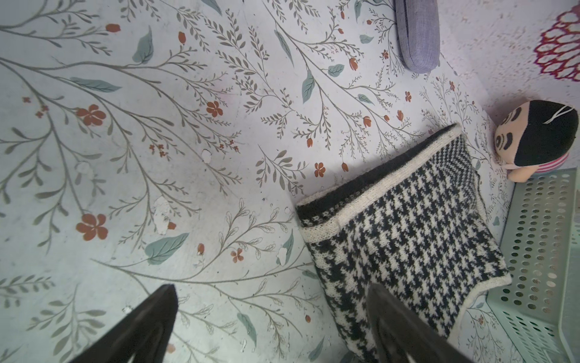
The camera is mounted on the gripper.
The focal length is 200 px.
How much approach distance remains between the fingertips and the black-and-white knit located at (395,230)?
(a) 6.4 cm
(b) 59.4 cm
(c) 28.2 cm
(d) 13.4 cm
d
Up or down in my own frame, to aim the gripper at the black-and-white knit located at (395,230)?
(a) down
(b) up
a
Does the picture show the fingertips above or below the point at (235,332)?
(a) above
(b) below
a
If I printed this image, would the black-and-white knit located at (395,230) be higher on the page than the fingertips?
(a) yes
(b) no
a
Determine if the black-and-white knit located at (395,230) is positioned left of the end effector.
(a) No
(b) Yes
a
